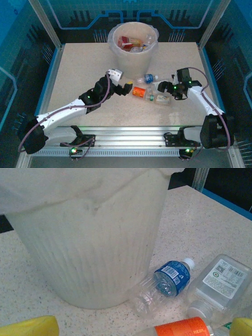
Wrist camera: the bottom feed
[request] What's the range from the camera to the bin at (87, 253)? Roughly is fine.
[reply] 8 inches
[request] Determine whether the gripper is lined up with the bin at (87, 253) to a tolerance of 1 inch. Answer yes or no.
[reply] No
